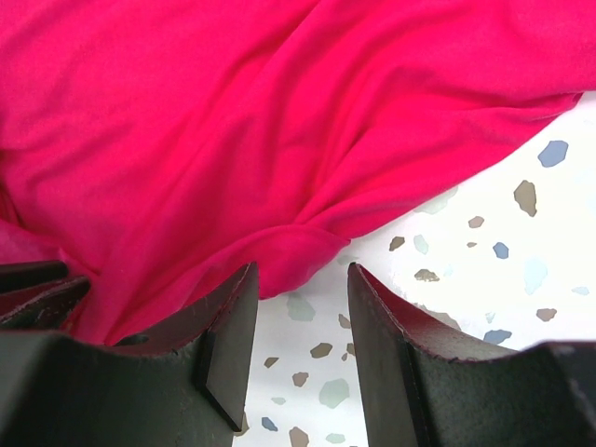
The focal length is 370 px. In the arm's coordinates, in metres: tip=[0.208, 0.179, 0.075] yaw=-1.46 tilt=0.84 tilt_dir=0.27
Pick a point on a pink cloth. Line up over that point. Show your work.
Pink cloth: at (187, 140)
Spot straight below the gripper: (314, 261)
Error right in the image ≈ -0.078 m
Error up in the image ≈ 0.066 m
Image right, in the arm's axes = (cos(yaw), sin(yaw)) = (cos(-1.46), sin(-1.46)) = (0.111, -0.994)
Image up, in the arm's axes = (-sin(yaw), cos(yaw)) = (0.994, 0.111)
Move = error right * image right + error up * image up = -0.078 * (0.111, -0.994) + 0.066 * (0.994, 0.111) = (0.057, 0.085) m
Target = tip + move = (0.208, 0.179) + (0.057, 0.085) = (0.265, 0.264) m
Distance to move = sqrt(0.057^2 + 0.085^2) = 0.102 m
Lined up before moving (within 0.02 m)? 0.102 >= 0.02, so no
